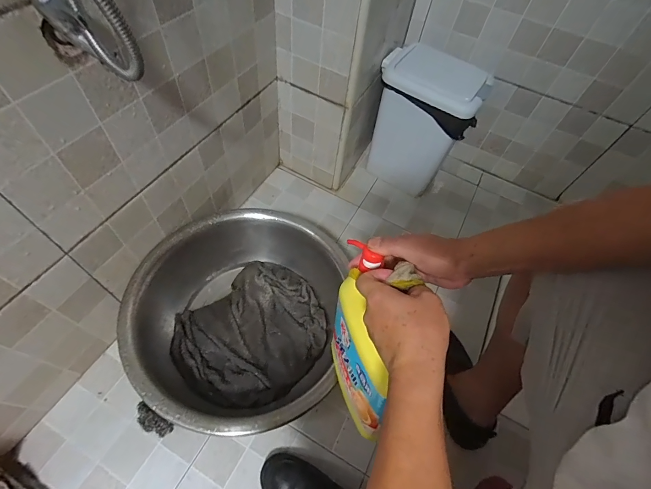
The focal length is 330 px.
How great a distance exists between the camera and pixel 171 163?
63.1 cm

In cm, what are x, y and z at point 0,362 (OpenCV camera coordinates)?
(-49.3, 17.8, 50.2)

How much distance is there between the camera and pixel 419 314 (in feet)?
1.038

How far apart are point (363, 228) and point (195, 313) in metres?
0.535

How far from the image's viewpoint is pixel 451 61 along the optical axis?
83.7 centimetres

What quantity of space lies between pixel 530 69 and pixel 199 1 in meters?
0.828

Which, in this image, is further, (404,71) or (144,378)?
(404,71)

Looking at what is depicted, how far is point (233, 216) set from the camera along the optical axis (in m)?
0.768

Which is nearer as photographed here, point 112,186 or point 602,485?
point 602,485

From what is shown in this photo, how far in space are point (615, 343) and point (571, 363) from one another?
5.5 centimetres

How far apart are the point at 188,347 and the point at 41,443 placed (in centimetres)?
29.2

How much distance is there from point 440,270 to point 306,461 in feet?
1.626

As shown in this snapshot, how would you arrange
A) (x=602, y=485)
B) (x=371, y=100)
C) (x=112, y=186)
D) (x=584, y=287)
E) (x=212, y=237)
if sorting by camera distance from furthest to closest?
(x=371, y=100), (x=212, y=237), (x=112, y=186), (x=584, y=287), (x=602, y=485)

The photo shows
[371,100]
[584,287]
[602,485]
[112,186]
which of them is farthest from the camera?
[371,100]

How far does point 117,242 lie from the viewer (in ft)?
1.980

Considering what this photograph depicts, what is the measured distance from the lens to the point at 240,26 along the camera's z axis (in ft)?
2.015

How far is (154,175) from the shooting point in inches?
23.90

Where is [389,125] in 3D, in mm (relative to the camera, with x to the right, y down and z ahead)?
(206, -384, 1064)

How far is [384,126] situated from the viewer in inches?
42.17

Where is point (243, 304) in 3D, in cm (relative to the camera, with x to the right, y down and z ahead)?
(-19.9, 14.5, 79.8)

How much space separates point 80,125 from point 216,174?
33.3 centimetres

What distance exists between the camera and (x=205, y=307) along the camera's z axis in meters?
0.787

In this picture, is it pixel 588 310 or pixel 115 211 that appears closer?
pixel 588 310
